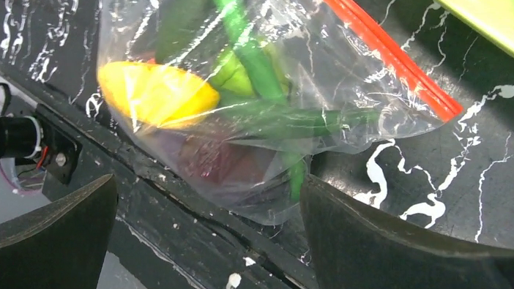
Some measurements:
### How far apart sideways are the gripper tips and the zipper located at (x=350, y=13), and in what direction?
Right: 8.5 cm.

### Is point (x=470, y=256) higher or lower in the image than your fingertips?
Lower.

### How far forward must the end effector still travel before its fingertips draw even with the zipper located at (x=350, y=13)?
9.5 cm.

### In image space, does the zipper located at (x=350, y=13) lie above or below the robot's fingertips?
Above.

